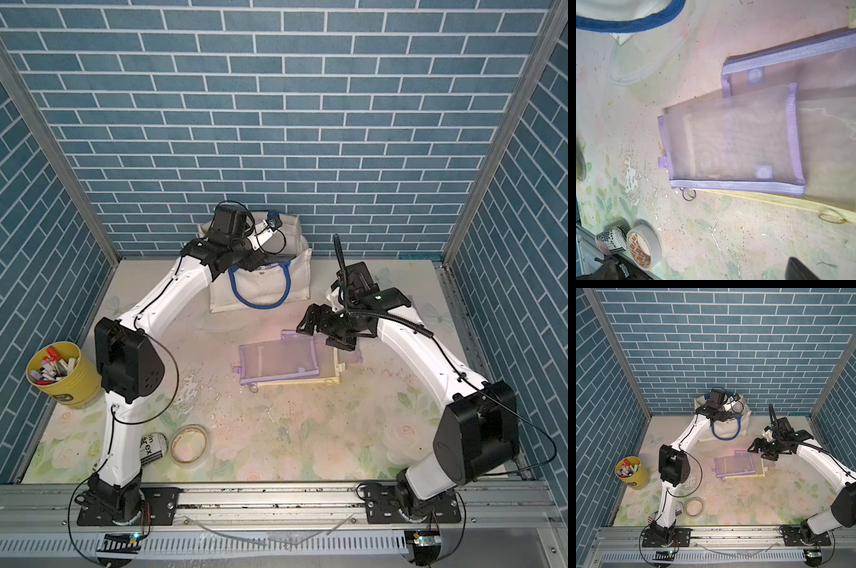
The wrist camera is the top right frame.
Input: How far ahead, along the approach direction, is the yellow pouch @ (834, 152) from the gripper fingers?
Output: 12 cm forward.
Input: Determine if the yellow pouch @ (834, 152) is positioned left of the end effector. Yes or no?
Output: no
